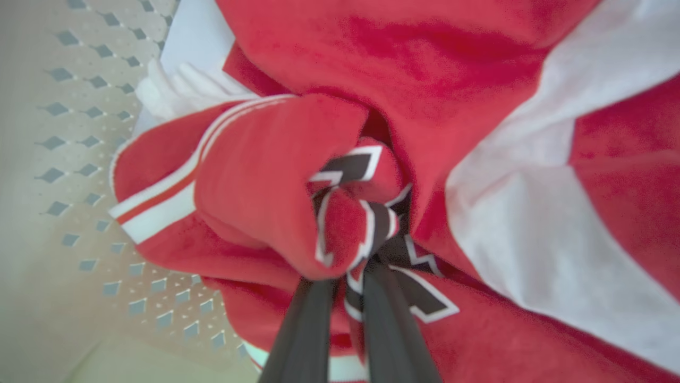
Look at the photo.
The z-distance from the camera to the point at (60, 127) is 3.9 in.
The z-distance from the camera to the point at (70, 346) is 3.6 in.
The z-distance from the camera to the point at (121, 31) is 4.3 in.
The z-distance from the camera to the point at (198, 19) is 5.2 in.
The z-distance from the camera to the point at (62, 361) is 3.4 in.
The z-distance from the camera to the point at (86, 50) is 3.9 in.
